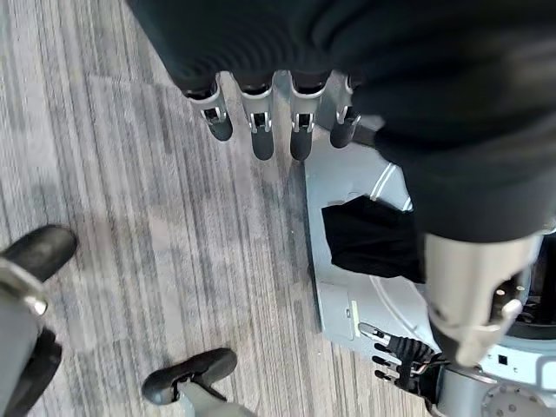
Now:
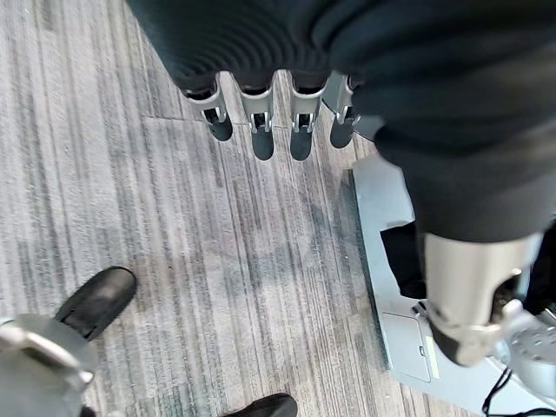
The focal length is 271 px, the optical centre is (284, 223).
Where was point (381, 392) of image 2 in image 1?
[314, 350]
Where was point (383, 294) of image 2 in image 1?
[321, 266]
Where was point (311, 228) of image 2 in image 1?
[260, 202]
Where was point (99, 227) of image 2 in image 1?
[35, 183]
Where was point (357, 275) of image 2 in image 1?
[301, 249]
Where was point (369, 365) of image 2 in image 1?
[305, 327]
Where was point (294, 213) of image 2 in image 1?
[245, 186]
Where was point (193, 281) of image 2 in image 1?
[137, 243]
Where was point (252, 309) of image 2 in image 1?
[198, 274]
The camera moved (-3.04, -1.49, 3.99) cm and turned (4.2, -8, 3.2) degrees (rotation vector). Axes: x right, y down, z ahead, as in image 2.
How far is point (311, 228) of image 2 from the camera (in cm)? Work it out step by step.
Same point in image 1: (260, 202)
Lens distortion: small
Corrected for the turn = (260, 202) rotated by (-4.2, 8, -3.2) degrees = (297, 222)
Disparity in x = 297 - 311 = -14 px
Pixels from centre = 297 - 284 = 13 px
Depth = (focal length * move right - pixels from centre * move ahead) / disparity = (271 * (-3.04) - 13 * 3.99) / (-14) = (-823.84 - 51.87) / (-14) = -875.71 / (-14) = 62.6 cm
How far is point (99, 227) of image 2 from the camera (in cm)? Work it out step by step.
Same point in image 1: (35, 183)
Lens distortion: small
Corrected for the turn = (35, 183) rotated by (-4.2, 8, -3.2) degrees = (97, 218)
Disparity in y = 218 - 227 = -9 px, too small to triangulate
Estimated depth ~ 41.3 cm
